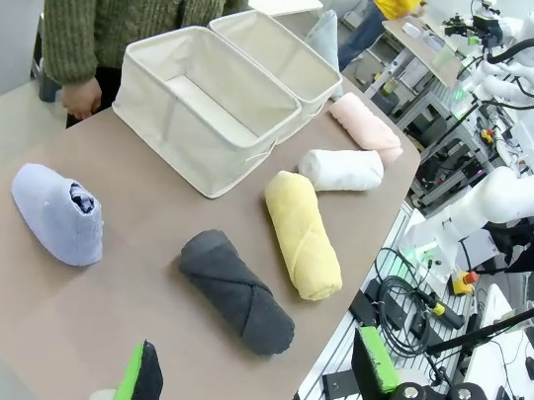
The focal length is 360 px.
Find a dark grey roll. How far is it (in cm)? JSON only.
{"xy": [233, 288], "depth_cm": 49.3}
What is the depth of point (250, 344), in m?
0.499
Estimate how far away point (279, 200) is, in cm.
62.5
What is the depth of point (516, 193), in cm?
65.5
